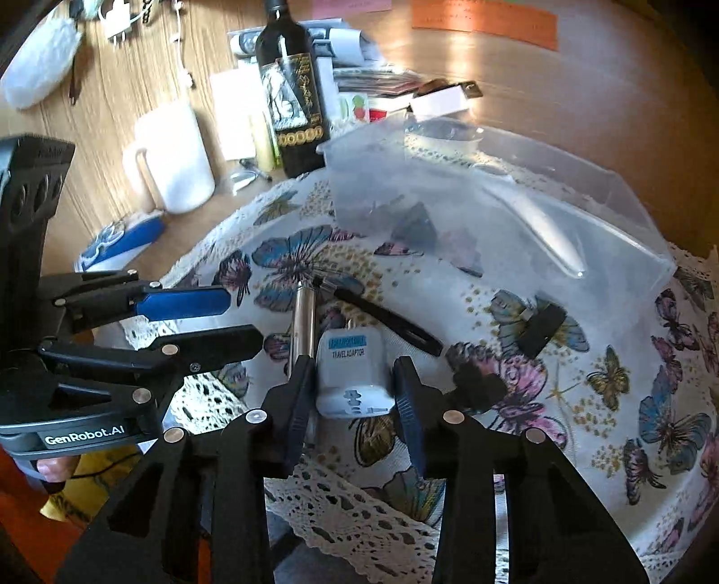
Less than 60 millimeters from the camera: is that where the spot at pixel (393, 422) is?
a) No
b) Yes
a
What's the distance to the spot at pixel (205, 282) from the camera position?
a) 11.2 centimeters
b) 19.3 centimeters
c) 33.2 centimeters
b
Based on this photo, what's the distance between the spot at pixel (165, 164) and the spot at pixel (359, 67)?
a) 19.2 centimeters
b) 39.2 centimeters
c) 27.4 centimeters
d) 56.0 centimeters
c
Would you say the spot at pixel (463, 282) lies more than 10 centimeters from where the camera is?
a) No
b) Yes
b
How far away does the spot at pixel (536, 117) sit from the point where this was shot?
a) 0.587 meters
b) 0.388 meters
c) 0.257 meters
c
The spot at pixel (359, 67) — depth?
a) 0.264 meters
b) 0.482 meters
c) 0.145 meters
a
